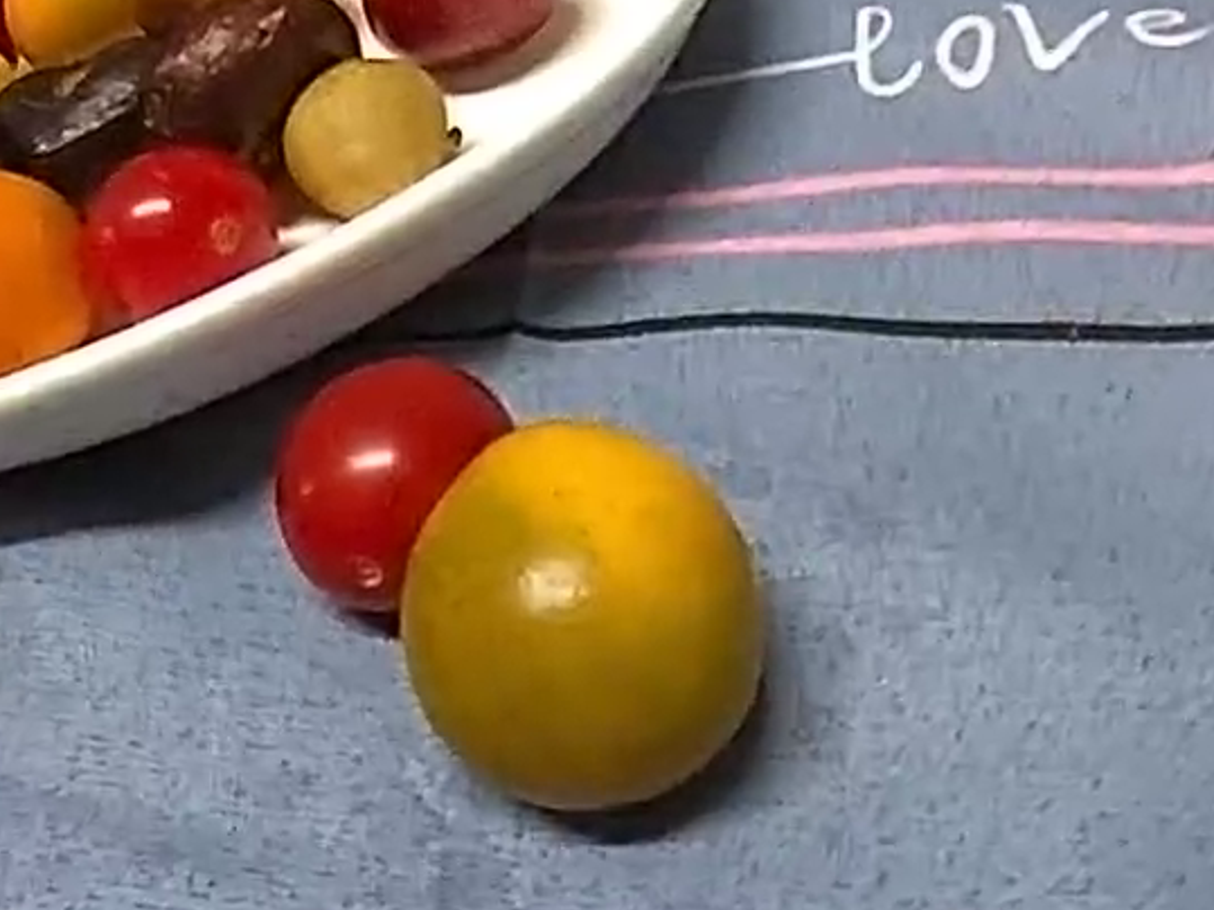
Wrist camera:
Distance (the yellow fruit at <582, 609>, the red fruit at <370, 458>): 0.043 m.
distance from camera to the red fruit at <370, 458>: 0.163 m.
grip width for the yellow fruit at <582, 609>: 0.036 m.
